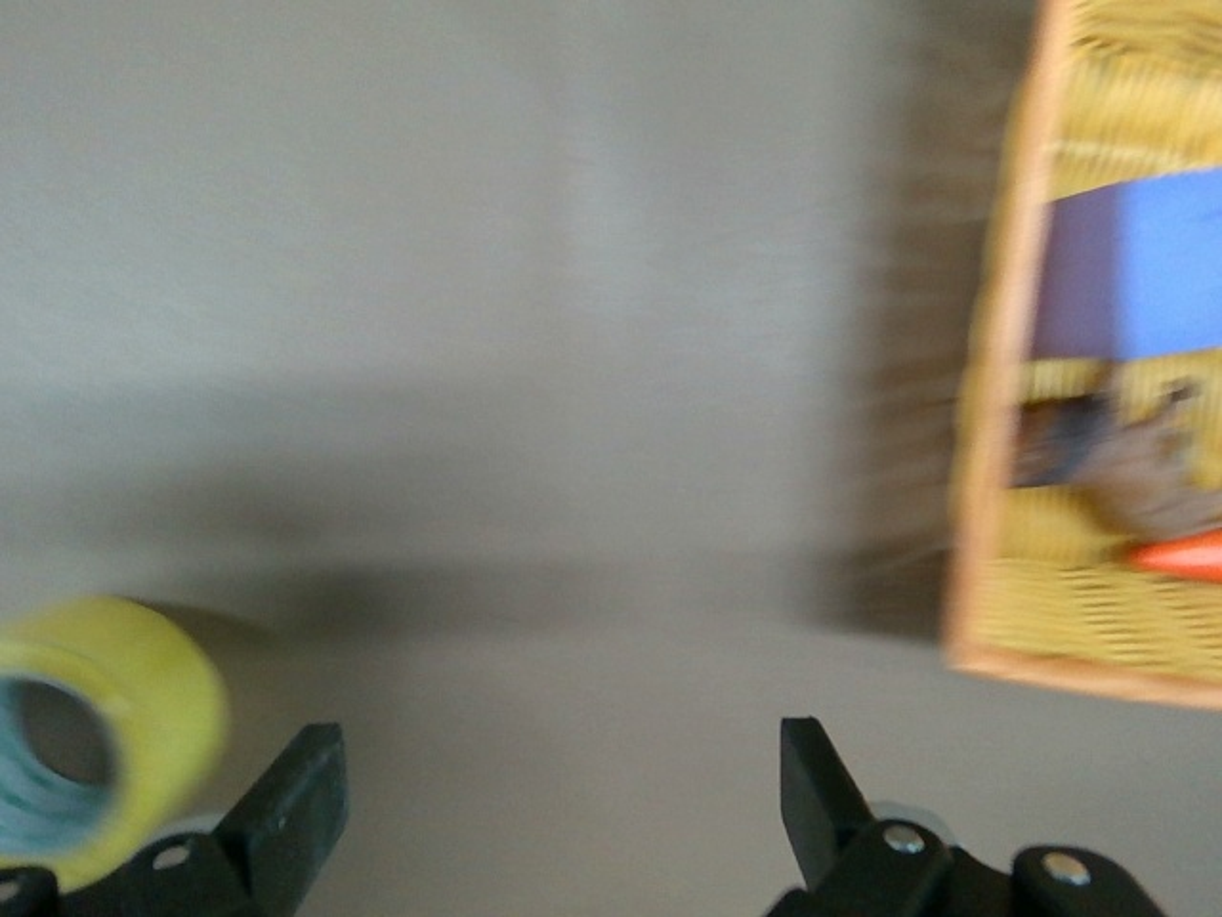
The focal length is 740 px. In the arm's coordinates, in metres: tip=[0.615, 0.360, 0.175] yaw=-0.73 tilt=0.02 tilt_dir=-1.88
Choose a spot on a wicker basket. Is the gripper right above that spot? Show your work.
Wicker basket: pixel (1117, 104)
Going straight down, the gripper lands at: (583, 542)
Error right in the picture ≈ 0.224 m
Error up in the picture ≈ 0.184 m
Picture right, in the arm's axes = (cos(yaw), sin(yaw)) = (cos(-0.73), sin(-0.73)) = (0.745, -0.667)
Picture up, in the arm's axes = (-sin(yaw), cos(yaw)) = (0.667, 0.745)
Move = error right × picture right + error up × picture up = 0.224 × (0.745, -0.667) + 0.184 × (0.667, 0.745) = (0.290, -0.012) m
Target = tip + move = (0.615, 0.360) + (0.290, -0.012) = (0.905, 0.348) m
Distance to move = √(0.290² + (-0.012)²) = 0.290 m
Lined up (within 0.02 m)? 0.290 ≥ 0.02, so no
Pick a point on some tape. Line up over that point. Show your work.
Tape: pixel (111, 654)
Going straight down, the gripper lands at: (583, 542)
Error right in the picture ≈ -0.190 m
Error up in the picture ≈ -0.034 m
Picture right, in the arm's axes = (cos(yaw), sin(yaw)) = (cos(-0.73), sin(-0.73)) = (0.745, -0.667)
Picture up, in the arm's axes = (-sin(yaw), cos(yaw)) = (0.667, 0.745)
Move = error right × picture right + error up × picture up = -0.190 × (0.745, -0.667) + (-0.034) × (0.667, 0.745) = (-0.164, 0.101) m
Target = tip + move = (0.615, 0.360) + (-0.164, 0.101) = (0.451, 0.461) m
Distance to move = √((-0.164)² + 0.101²) = 0.193 m
Lined up to begin with (within 0.02 m)? 0.193 ≥ 0.02, so no
